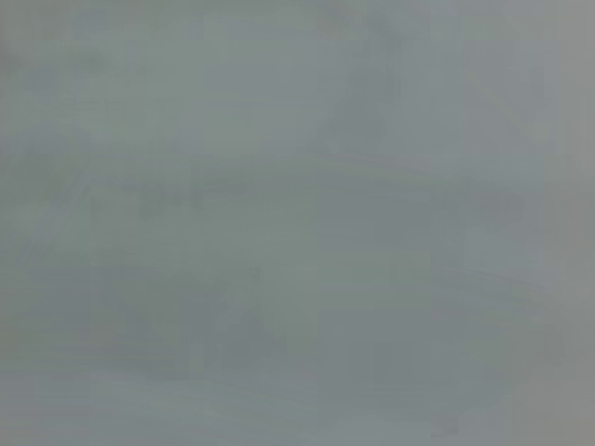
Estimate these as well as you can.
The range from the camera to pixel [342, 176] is 57 centimeters.
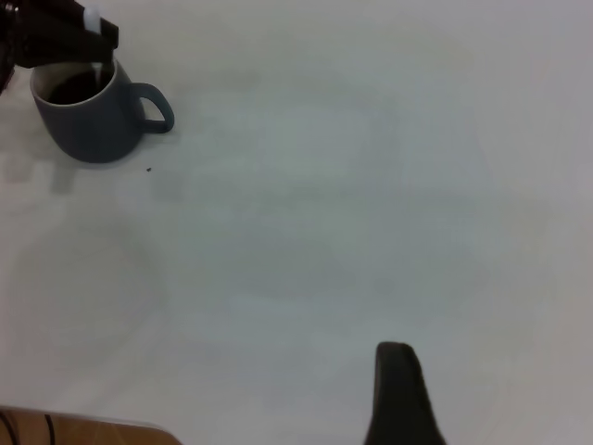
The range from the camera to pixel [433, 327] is 50 centimeters.
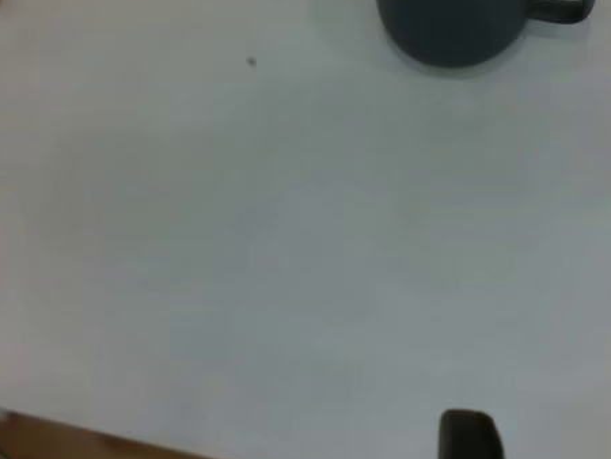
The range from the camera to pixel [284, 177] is 51 centimeters.
